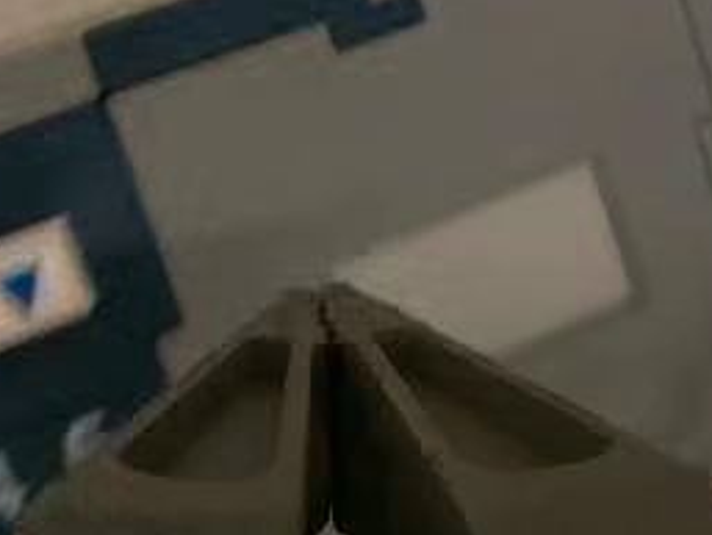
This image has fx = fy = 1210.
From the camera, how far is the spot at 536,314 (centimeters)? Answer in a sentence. The range from the camera to the spot at 536,314 is 20.4 centimeters.
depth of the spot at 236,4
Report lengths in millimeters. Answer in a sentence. The spot at 236,4 lies at roughly 182 millimeters from the camera.
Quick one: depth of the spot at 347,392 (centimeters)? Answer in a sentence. The range from the camera to the spot at 347,392 is 12.3 centimeters.
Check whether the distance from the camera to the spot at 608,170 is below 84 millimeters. no
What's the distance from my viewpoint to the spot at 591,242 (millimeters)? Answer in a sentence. The spot at 591,242 has a depth from the camera of 205 millimeters.
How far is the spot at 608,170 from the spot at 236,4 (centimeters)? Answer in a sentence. distance from the spot at 608,170 to the spot at 236,4 is roughly 6.9 centimeters
